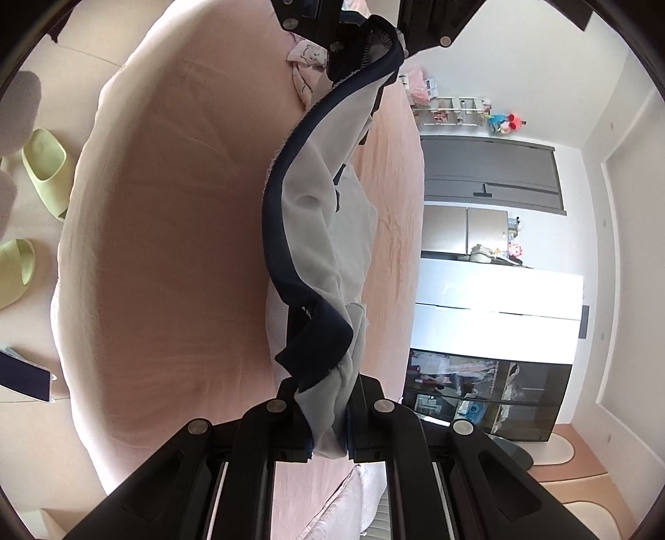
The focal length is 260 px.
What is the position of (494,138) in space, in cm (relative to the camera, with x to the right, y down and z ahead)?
(182.1, -170.9, 208.9)

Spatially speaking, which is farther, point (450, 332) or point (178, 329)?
point (450, 332)

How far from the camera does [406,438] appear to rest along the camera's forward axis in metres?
0.061

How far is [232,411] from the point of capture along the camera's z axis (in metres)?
0.211

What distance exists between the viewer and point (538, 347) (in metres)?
1.538

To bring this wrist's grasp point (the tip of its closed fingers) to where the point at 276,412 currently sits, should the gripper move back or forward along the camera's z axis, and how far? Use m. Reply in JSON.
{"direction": "back", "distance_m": 0.055}

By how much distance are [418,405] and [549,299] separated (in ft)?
4.765

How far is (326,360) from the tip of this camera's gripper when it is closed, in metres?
0.056

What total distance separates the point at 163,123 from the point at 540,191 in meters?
3.045

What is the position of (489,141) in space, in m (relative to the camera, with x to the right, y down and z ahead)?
(1.756, -1.658, 2.126)

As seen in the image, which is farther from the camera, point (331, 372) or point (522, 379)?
point (522, 379)

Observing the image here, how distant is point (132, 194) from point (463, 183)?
2831 millimetres

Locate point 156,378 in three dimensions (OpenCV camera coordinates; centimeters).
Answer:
(-12.3, 6.2, 13.9)

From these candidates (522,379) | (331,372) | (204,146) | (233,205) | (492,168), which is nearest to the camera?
(331,372)

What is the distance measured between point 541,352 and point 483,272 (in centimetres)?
85.0

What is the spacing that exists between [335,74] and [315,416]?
134mm

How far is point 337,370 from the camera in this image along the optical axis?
7.6 cm

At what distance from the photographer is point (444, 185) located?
237.2 centimetres

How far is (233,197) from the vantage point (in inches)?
7.58

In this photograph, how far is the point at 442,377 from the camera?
1932 millimetres

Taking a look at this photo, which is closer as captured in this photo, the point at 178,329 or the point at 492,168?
the point at 178,329

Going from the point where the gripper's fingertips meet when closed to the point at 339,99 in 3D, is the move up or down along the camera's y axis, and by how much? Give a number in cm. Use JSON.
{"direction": "up", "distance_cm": 9.9}

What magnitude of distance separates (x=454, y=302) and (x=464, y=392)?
78.2cm

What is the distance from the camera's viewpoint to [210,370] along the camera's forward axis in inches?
7.39

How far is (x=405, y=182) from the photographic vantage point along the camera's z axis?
83.3cm

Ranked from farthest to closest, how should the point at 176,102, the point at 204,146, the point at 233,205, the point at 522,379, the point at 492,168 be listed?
the point at 492,168
the point at 522,379
the point at 233,205
the point at 204,146
the point at 176,102

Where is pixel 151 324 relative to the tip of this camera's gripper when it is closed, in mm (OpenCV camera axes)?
(-121, -13, 8)
